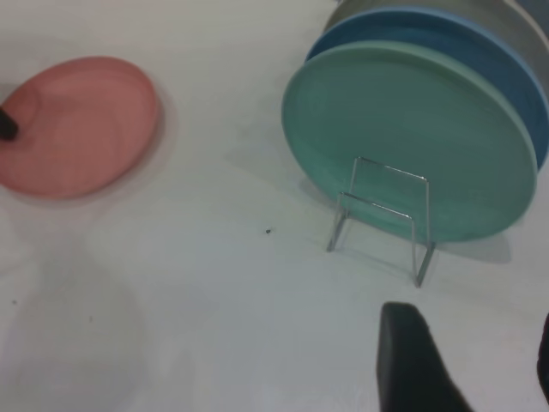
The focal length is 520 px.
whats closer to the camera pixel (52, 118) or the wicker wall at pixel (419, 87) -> no wicker wall in this image
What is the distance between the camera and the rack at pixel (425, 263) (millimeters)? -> 465 millimeters
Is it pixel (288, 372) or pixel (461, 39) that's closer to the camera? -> pixel (461, 39)
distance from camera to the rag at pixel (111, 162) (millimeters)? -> not in view
